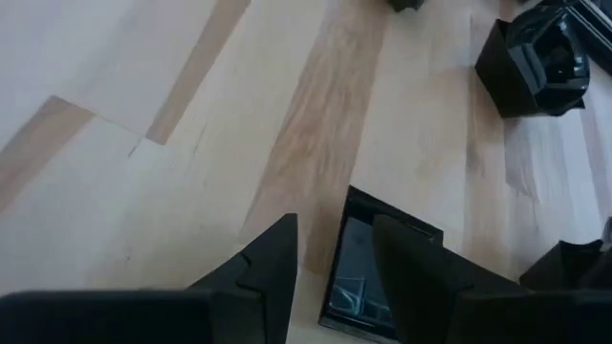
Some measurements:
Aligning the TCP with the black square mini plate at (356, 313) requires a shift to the right.
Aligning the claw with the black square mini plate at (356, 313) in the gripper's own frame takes 1.2 centimetres right and 5.4 centimetres down.
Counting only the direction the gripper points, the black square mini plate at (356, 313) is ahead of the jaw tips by 1.3 centimetres.
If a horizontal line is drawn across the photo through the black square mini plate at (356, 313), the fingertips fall above it.
